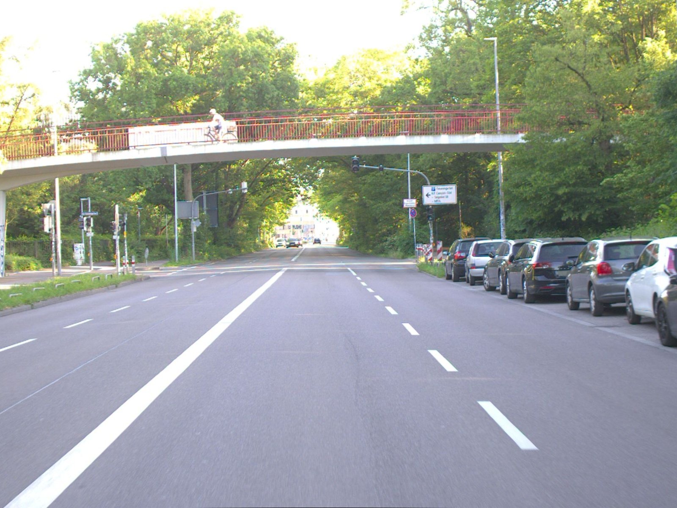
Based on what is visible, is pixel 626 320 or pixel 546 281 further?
pixel 546 281

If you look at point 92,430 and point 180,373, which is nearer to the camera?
point 92,430

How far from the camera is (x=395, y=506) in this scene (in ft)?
27.0

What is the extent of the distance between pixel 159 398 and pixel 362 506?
5625 millimetres

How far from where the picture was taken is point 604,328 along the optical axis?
23879 mm

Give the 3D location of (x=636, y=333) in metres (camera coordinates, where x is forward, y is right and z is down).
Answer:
(22.63, 4.63, 1.23)

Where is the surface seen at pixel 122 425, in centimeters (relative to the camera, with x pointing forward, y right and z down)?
(1156, -173, 136)

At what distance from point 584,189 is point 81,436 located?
1739 inches

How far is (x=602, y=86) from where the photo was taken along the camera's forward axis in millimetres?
54915

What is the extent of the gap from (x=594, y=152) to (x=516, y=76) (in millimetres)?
20308

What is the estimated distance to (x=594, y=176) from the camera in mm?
57951

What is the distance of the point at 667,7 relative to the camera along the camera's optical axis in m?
71.7

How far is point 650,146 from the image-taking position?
50.6m

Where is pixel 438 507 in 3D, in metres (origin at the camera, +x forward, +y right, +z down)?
(8.19, 0.57, 1.42)

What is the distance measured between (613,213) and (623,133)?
9.72 feet

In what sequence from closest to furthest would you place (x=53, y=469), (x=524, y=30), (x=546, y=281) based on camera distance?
1. (x=53, y=469)
2. (x=546, y=281)
3. (x=524, y=30)

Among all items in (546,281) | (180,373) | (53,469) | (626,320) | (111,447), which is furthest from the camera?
(546,281)

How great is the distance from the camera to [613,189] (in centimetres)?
5398

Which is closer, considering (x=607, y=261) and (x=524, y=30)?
(x=607, y=261)

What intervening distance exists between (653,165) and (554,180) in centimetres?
453

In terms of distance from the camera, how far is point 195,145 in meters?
63.3

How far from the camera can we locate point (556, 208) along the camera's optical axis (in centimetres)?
5518

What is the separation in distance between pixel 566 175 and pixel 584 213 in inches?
69.1
